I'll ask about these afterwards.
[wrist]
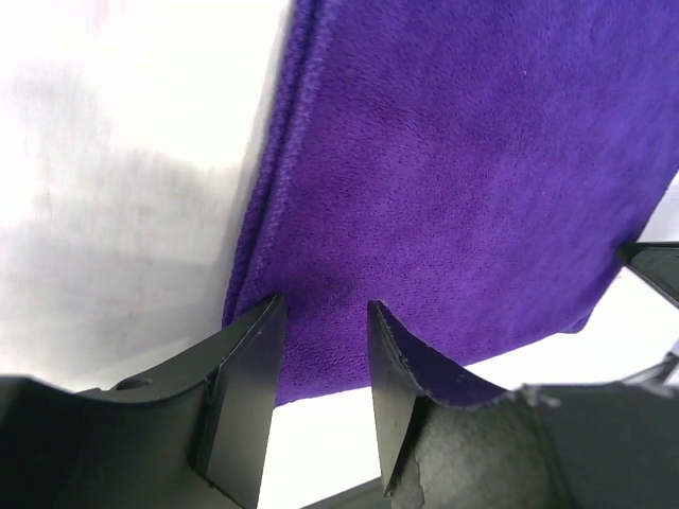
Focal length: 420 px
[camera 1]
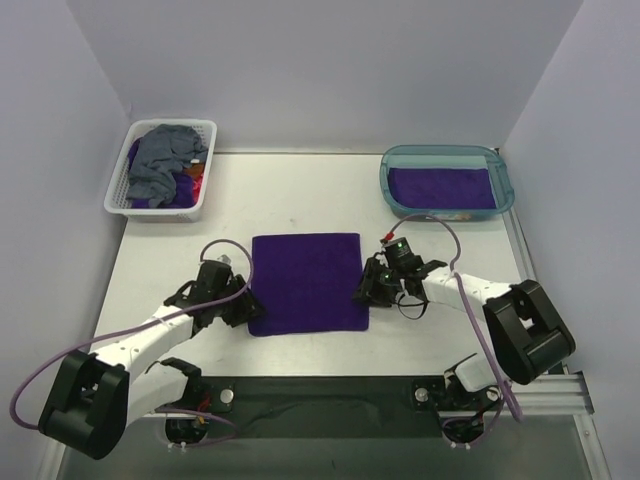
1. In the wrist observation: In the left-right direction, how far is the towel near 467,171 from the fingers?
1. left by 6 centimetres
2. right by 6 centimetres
2. right by 6 centimetres
